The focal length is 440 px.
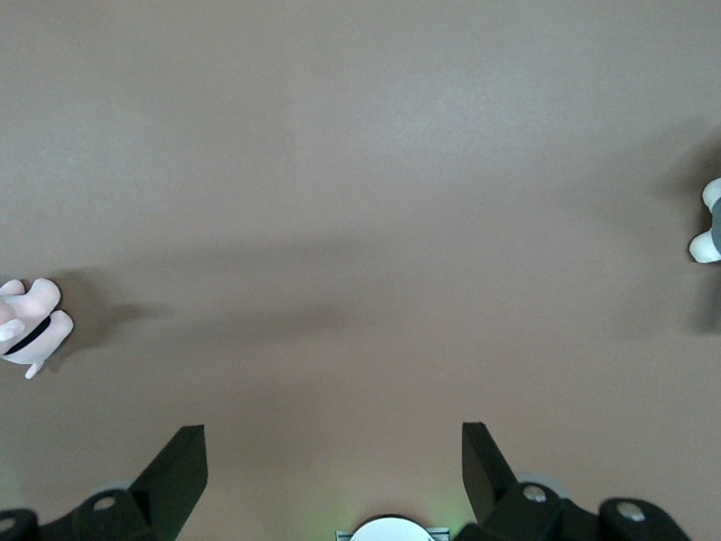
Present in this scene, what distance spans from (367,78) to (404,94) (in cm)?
5.1

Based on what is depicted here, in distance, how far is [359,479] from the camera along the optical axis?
68.7cm

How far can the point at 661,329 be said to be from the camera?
2.009 ft

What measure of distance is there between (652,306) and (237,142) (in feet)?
2.02

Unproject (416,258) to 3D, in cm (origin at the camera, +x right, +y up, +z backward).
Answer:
(7.3, 1.9, -60.4)

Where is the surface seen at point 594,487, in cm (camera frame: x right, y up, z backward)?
(36.1, -33.6, -67.4)

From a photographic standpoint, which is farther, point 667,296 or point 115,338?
point 115,338

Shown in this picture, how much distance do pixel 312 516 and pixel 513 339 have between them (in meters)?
0.43

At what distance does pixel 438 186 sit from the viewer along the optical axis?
0.58 m

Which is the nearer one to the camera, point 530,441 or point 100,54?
point 100,54

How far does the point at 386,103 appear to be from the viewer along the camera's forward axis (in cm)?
56.0

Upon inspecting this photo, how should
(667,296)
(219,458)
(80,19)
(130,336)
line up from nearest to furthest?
(80,19) → (667,296) → (130,336) → (219,458)

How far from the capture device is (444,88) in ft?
1.81

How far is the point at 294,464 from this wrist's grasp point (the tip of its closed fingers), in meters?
0.58

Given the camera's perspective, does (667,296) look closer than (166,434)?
Yes

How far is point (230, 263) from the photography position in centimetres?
61.6

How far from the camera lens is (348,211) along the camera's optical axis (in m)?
0.59

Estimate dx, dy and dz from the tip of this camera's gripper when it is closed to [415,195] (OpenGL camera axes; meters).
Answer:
(0.080, 0.163, -0.422)

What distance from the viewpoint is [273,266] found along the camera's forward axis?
0.61m

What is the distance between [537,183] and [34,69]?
67.8cm

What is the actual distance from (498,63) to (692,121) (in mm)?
257

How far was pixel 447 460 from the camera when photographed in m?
0.67

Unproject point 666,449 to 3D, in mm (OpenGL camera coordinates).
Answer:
(459, -268, -654)

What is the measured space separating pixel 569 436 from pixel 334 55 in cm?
63.9

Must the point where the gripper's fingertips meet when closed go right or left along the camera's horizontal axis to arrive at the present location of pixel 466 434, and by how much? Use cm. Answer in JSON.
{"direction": "right", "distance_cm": 4.4}

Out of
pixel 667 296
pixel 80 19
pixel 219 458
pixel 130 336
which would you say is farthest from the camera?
pixel 219 458

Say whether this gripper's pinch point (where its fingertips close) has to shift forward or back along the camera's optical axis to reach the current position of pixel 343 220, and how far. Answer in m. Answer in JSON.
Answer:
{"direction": "forward", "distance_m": 0.433}
